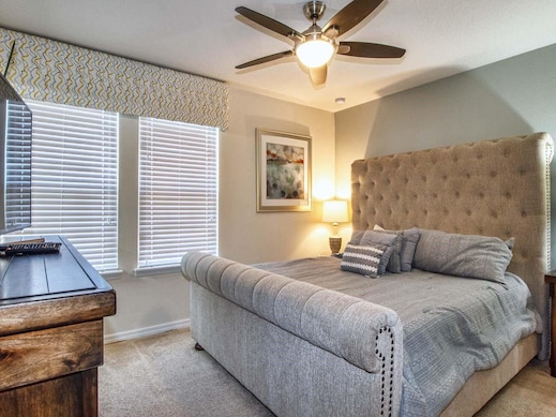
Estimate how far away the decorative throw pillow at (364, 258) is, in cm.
268.0
